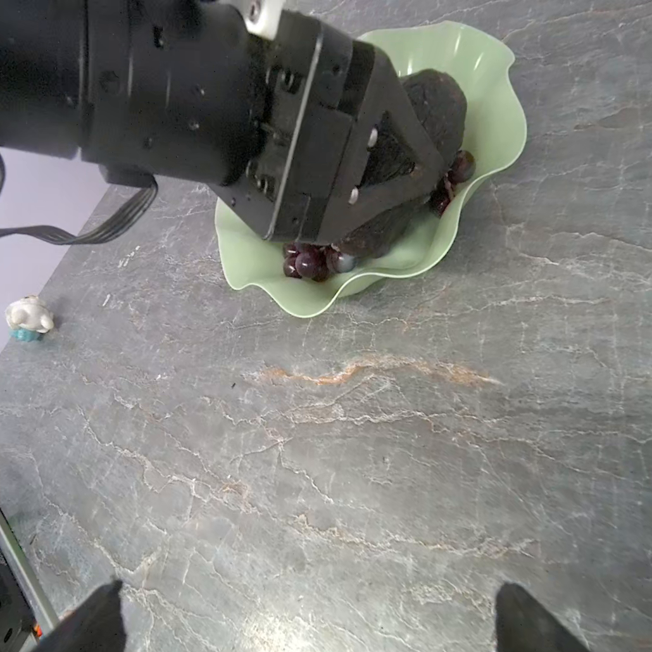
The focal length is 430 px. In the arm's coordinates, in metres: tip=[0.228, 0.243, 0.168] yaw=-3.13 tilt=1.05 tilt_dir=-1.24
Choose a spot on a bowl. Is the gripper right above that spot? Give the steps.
Bowl: at (451, 49)
Spot straight below the gripper: (451, 610)
Gap right in the picture ≈ 0.067 m
Gap up in the picture ≈ 0.316 m
Picture right, in the arm's axes = (cos(yaw), sin(yaw)) = (cos(-3.13), sin(-3.13)) = (-1.000, -0.012)
Picture up, in the arm's axes = (-sin(yaw), cos(yaw)) = (0.012, -1.000)
Move = gap right * picture right + gap up * picture up = 0.067 * (-1.000, -0.012) + 0.316 * (0.012, -1.000) = (-0.063, -0.317) m
Goal = tip + move = (0.228, 0.243) + (-0.063, -0.317) = (0.165, -0.074) m
Length of the move = sqrt((-0.063)^2 + (-0.317)^2) = 0.323 m
Lined up (within 0.02 m)? 0.323 >= 0.02, so no
